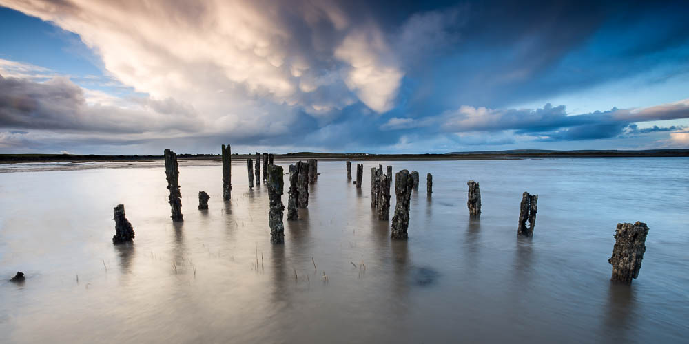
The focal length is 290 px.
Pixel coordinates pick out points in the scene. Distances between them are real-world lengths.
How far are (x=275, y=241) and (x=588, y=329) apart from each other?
7081mm

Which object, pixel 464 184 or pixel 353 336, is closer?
pixel 353 336

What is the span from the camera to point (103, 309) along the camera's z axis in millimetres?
4980

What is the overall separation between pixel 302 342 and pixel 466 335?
235 cm

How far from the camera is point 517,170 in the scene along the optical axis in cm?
4459

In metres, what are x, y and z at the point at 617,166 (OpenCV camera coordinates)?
(52.74, -1.13, 55.78)

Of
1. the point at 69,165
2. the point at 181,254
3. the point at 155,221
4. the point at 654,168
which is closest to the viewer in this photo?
the point at 181,254

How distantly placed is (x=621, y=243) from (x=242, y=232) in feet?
32.6

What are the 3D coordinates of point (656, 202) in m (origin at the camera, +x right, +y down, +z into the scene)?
(17.79, 1.75, 16.45)

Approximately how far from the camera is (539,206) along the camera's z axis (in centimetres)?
1505

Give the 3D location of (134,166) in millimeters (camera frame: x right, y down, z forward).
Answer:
(-42478, -1186, 58500)

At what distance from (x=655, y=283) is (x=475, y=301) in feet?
13.9

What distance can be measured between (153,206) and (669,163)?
99.8 metres

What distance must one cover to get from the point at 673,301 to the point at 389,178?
7553 mm

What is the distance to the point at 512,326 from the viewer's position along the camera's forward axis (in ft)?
14.5

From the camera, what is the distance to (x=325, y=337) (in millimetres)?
4133

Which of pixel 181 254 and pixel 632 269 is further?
pixel 181 254

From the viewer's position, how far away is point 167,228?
10.7 m

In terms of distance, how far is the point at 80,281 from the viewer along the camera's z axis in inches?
243

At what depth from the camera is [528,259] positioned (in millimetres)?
7367

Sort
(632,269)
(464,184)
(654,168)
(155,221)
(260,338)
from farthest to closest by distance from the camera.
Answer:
(654,168)
(464,184)
(155,221)
(632,269)
(260,338)

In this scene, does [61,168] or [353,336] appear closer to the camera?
[353,336]

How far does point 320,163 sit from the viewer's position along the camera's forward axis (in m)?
77.8
